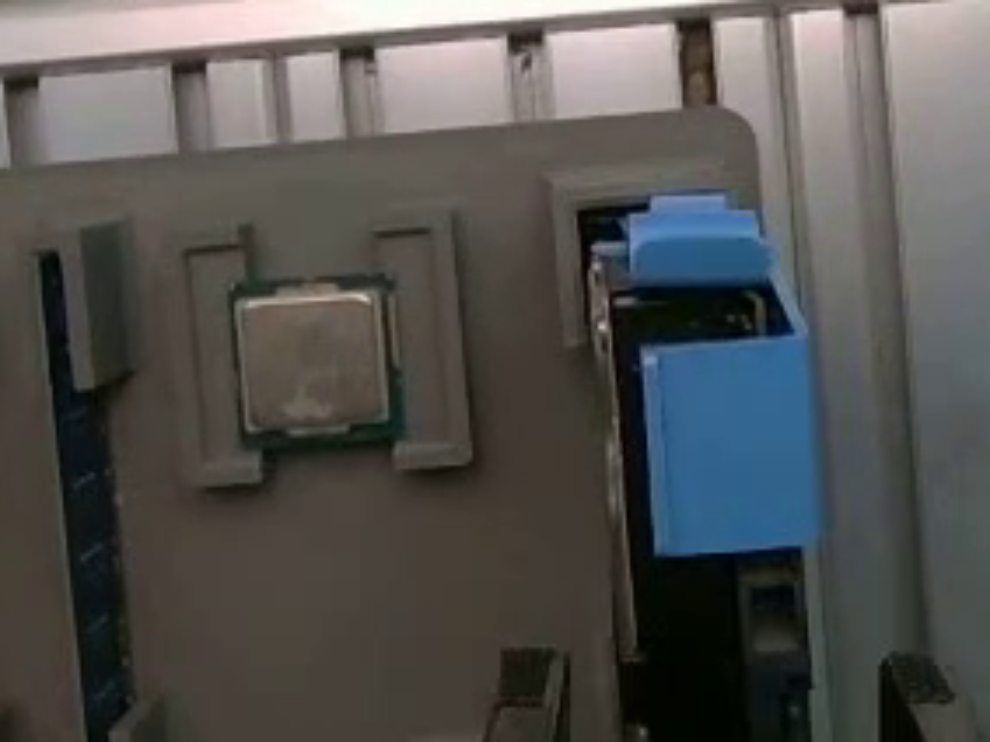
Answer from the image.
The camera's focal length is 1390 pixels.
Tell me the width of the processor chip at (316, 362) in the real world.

3cm

